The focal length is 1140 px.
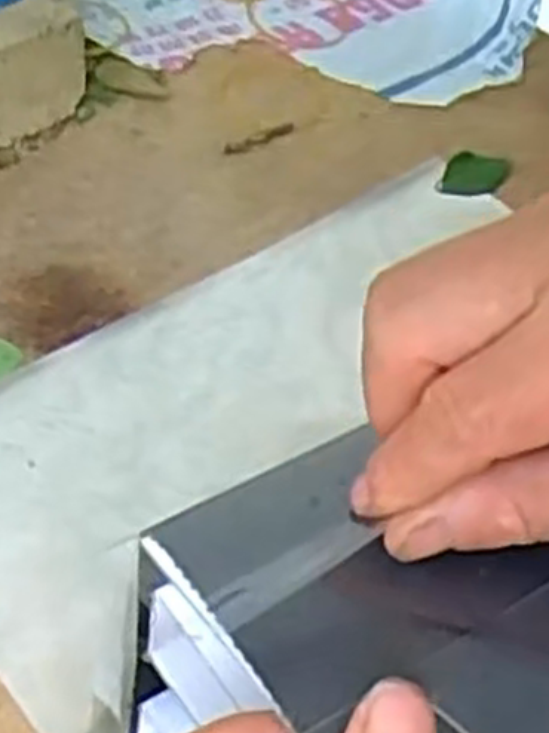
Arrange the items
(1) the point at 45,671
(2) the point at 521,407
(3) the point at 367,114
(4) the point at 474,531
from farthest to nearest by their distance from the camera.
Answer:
(3) the point at 367,114, (1) the point at 45,671, (4) the point at 474,531, (2) the point at 521,407

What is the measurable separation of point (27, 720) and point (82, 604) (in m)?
0.047

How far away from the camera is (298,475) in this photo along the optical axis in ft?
0.927

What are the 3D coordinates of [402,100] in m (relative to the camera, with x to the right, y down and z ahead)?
(0.065, -0.137, 0.605)

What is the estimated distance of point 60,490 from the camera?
42.5cm

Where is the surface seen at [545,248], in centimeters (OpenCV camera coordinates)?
(5.3, -2.3, 23.5)

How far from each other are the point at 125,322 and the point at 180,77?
0.583ft

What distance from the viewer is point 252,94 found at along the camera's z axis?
604 mm

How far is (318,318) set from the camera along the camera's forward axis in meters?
0.504

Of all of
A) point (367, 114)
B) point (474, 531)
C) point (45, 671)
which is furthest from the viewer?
point (367, 114)

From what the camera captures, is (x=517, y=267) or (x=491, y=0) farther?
(x=491, y=0)

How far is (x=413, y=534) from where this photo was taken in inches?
9.86

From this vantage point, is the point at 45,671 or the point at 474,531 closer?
the point at 474,531

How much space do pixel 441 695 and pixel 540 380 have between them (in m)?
0.068

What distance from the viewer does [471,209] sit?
558mm

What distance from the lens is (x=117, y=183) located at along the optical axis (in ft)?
1.804

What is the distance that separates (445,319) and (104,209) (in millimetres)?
325

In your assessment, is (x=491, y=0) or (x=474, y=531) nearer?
(x=474, y=531)

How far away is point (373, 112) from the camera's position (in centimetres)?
59.8

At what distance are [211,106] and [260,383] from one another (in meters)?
0.185

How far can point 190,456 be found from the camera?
0.452 m

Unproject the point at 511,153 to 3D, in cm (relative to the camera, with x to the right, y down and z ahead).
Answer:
(11.6, -10.5, 58.6)

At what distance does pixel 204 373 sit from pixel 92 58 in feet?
0.697
